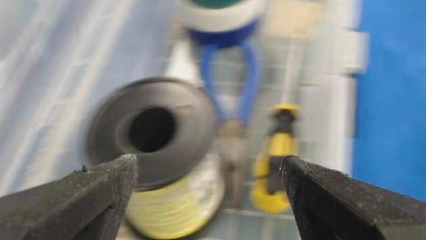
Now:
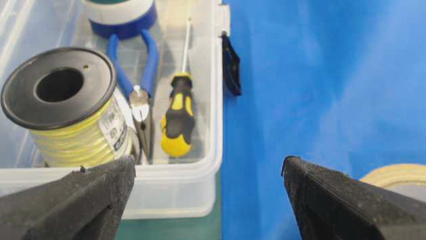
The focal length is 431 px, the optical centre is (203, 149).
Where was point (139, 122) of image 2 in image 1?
[227, 161]
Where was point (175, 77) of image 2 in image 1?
[278, 109]
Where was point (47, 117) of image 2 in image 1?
hidden
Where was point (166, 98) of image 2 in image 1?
[264, 134]
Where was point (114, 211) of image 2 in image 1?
on the gripper
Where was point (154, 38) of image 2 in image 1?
[258, 53]
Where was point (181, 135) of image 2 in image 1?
[279, 193]
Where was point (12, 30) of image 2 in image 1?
[102, 38]
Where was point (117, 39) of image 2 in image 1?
[215, 50]
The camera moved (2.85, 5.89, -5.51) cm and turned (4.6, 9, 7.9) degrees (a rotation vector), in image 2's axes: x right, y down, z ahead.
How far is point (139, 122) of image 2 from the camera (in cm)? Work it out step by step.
In image 1: (227, 161)
Lens distortion: small
With the camera's turn undone = (227, 161) rotated by (-4.6, -9, -7.9) degrees = (163, 197)
Disparity in y = 197 − 122 = 75 px
Pixels from centre = 197 − 149 = 48 px
Depth = (focal length × move down − pixels from centre × move ahead) ÷ disparity = (431 × 5.89 − 48 × (-5.51)) ÷ 75 = (2538.59 − (-264.48)) ÷ 75 = 2803.07 ÷ 75 = 37.4 cm
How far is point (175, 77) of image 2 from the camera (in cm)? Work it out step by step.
In image 1: (278, 109)
Lens distortion: small
With the camera's turn undone = (278, 109) rotated by (-4.6, -9, -7.9) degrees = (206, 139)
Disparity in y = 139 − 77 = 62 px
Pixels from centre = 139 − 149 = -10 px
Depth = (focal length × move down − pixels from centre × move ahead) ÷ disparity = (431 × 5.89 − (-10) × (-5.51)) ÷ 62 = (2538.59 − 55.1) ÷ 62 = 2483.49 ÷ 62 = 40.1 cm
